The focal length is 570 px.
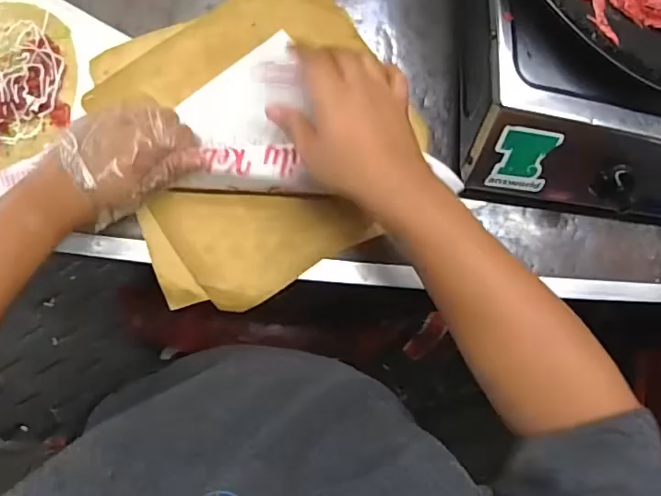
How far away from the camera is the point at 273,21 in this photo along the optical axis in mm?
497

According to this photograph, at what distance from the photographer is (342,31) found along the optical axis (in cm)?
48.5

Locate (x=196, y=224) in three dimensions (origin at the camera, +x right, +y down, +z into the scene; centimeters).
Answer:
(-11.5, -2.0, 47.7)

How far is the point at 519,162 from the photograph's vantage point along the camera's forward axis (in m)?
0.451

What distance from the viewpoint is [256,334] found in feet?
3.053

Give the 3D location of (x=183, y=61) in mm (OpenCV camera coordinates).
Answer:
(-131, -169, 483)

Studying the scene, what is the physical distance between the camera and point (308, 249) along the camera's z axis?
0.486m

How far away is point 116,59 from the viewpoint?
467 mm

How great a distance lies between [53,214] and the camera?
0.387 m

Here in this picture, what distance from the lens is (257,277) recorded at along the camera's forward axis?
1.582 ft

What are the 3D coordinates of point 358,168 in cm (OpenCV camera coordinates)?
(2.0, -5.3, 38.3)

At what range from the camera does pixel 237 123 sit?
0.491 metres
